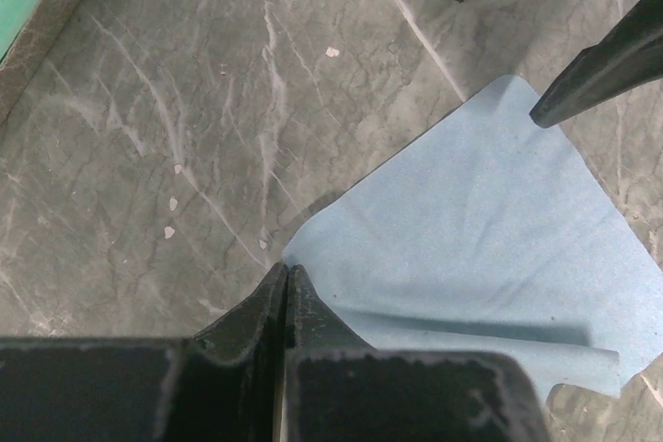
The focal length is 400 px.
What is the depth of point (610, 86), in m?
0.11
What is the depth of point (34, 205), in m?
0.15
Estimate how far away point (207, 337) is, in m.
0.08
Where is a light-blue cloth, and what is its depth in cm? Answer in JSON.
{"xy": [476, 252], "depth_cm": 16.0}
